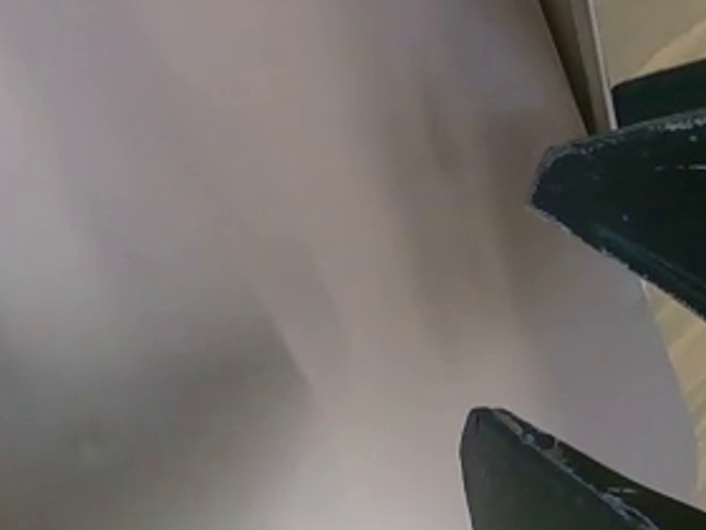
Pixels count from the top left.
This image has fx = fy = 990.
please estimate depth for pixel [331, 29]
~185 mm
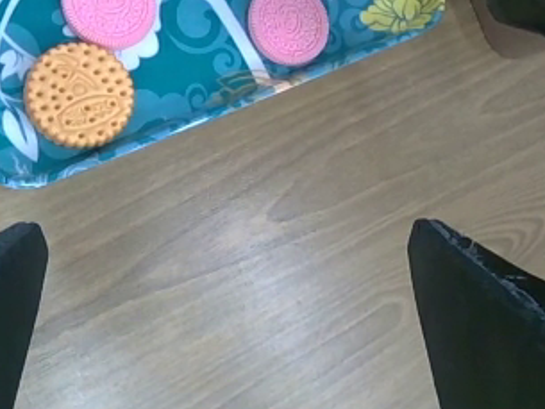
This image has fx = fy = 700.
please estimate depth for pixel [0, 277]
~121 mm
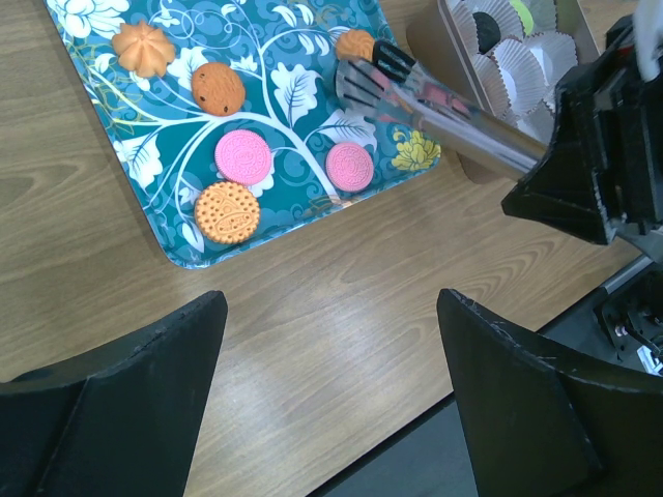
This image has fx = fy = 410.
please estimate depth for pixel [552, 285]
~443 mm
